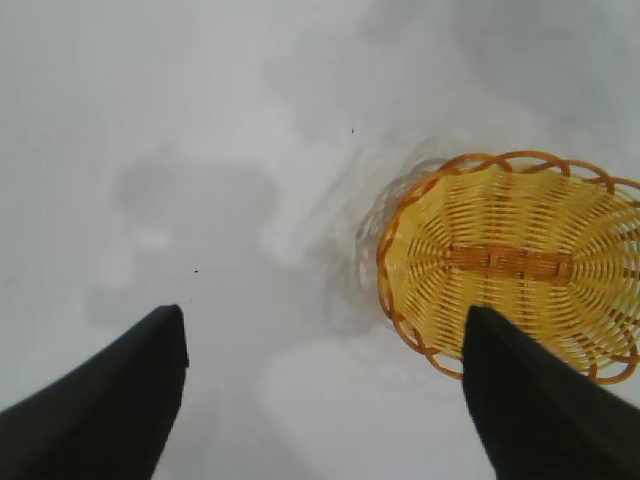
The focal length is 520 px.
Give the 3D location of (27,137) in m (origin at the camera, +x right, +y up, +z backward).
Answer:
(-0.170, 0.051, -0.296)

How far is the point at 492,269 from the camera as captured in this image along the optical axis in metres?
0.294

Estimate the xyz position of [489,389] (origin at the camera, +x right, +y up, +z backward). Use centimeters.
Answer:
(3.5, -3.5, -11.3)

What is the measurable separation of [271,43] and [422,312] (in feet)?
0.580

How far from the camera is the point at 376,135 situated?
12.21 inches

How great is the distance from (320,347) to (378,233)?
0.258ft

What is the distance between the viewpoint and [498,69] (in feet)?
0.985

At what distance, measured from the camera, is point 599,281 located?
0.296 metres

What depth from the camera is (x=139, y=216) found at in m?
0.304

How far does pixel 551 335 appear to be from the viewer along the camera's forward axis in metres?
0.294

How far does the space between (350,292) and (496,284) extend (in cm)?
8.5

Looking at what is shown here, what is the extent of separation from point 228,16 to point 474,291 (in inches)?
8.31

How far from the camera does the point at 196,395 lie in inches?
12.40

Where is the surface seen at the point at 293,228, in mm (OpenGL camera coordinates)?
(-20, -1, -311)

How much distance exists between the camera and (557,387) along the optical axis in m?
0.090

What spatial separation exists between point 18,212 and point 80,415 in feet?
0.885

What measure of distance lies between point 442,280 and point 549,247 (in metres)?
0.064

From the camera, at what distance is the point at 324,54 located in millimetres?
305
